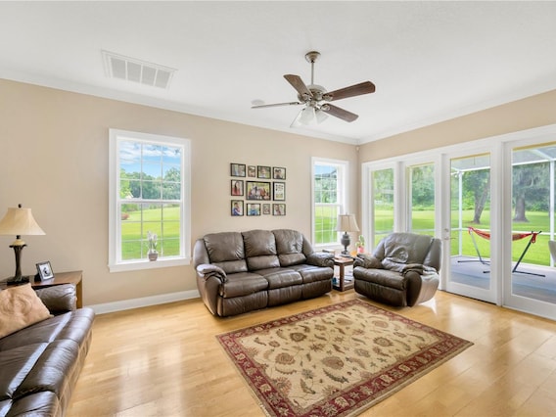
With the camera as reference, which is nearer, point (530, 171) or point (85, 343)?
point (85, 343)

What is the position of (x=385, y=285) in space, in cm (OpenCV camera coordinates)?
(148, 107, 362)

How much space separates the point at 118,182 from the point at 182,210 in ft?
3.04

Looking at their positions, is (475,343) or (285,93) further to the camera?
(285,93)

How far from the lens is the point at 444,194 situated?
437 centimetres

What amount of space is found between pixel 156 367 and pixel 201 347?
439 millimetres

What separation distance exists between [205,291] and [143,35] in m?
2.81

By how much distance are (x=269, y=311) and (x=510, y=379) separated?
2313mm

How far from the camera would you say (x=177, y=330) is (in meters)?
2.80

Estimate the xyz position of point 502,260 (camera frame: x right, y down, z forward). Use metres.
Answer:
(3.12, 0.73, 3.70)

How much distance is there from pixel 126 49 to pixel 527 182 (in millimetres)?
5042

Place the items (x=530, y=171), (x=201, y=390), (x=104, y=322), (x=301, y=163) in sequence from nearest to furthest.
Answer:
(x=201, y=390)
(x=104, y=322)
(x=530, y=171)
(x=301, y=163)

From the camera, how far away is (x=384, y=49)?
98.8 inches

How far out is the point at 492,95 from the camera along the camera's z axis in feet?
11.9

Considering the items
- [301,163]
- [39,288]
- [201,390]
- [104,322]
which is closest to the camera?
[201,390]

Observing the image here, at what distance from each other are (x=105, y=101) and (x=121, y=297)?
2612 mm

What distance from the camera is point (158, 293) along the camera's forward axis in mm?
3556

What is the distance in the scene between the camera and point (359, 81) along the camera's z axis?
3131 mm

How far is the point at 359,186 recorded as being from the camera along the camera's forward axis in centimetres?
583

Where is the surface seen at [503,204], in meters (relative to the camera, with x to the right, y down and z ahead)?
(3.12, -0.06, 3.69)

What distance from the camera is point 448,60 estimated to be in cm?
272

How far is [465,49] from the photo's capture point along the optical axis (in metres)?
2.54
